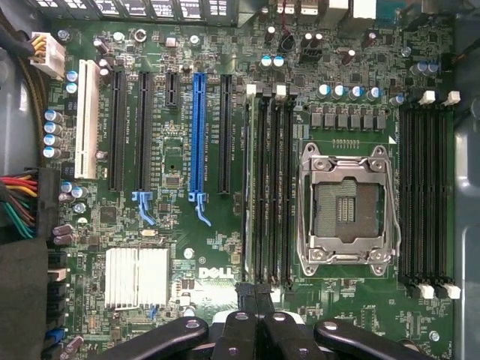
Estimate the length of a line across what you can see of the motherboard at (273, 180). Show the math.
Physical size: about 30.5 cm
Opposite edges: (62, 180), (451, 180)
Size in the image = 451 - 62 = 389 px
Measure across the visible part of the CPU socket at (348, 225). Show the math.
Physical size: about 8.3 cm
Opposite edges: (348, 157), (348, 264)
Size in the image = 264 - 157 = 107 px
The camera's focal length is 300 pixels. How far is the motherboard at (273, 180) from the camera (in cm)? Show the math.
Depth = focal length * physical size / size in the image = 300 * 30.5 / 389 = 23.5 cm
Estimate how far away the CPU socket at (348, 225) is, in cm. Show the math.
Depth = focal length * physical size / size in the image = 300 * 8.3 / 107 = 23.3 cm
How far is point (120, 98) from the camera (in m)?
0.221
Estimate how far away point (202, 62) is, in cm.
23.1
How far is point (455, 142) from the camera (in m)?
0.241
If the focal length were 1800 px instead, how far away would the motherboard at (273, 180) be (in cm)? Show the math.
Depth = focal length * physical size / size in the image = 1800 * 30.5 / 389 = 141.1 cm
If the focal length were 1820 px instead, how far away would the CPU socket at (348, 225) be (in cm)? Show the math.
Depth = focal length * physical size / size in the image = 1820 * 8.3 / 107 = 141.2 cm
